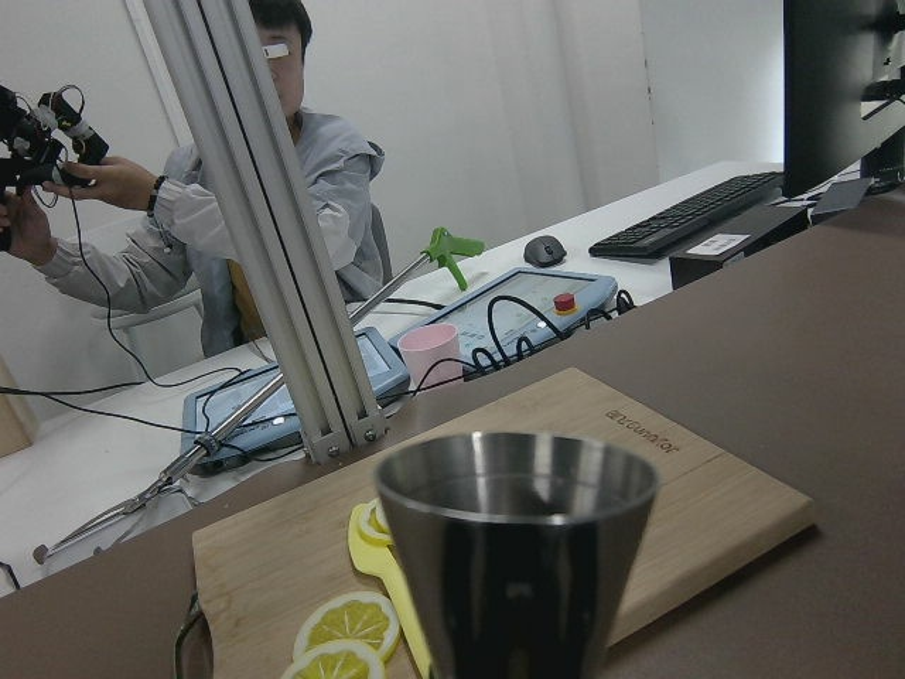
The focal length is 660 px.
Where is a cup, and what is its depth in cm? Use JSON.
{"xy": [516, 529], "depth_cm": 11.6}
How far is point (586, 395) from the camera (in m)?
0.515
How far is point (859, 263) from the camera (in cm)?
65.6
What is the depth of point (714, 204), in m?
1.185
